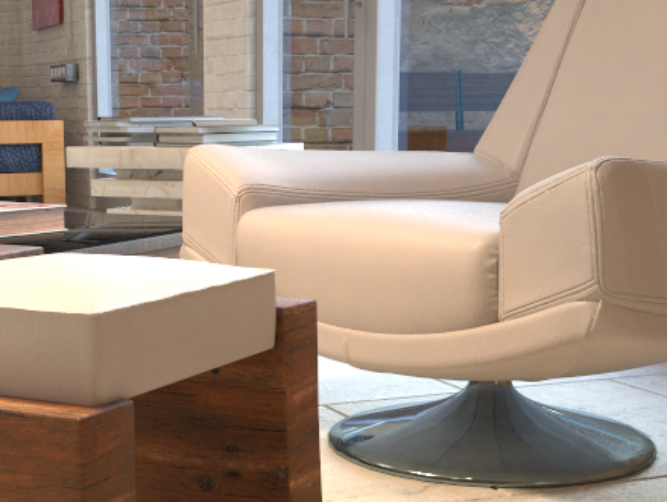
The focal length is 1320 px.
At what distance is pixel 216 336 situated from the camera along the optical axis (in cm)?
153

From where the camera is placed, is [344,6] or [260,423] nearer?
[260,423]

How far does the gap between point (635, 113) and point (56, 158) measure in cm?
551

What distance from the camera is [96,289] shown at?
1395 millimetres

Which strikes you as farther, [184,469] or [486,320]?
[486,320]

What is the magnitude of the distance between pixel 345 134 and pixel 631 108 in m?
2.44

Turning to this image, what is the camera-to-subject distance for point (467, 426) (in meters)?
2.31

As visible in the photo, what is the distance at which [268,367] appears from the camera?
170cm

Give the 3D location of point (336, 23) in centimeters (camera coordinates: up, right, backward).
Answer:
(83, 0, -501)

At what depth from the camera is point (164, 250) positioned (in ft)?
9.52

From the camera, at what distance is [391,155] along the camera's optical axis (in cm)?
272

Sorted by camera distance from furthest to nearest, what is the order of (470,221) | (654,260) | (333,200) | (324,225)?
(333,200) > (324,225) > (470,221) > (654,260)

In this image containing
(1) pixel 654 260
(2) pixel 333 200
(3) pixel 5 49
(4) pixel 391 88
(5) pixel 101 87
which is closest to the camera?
(1) pixel 654 260

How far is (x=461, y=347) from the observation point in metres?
1.98

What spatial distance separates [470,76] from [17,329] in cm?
299

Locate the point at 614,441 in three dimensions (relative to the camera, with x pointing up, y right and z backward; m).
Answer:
(-0.33, 0.48, -2.33)

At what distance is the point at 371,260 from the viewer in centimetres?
210

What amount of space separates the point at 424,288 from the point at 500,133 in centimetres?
84

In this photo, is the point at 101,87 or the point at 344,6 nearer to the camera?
the point at 344,6

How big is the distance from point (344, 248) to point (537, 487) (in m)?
0.50

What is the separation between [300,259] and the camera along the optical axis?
223cm

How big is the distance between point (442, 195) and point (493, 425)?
1.82ft

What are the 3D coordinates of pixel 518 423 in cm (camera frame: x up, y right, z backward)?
(-30, 32, -232)
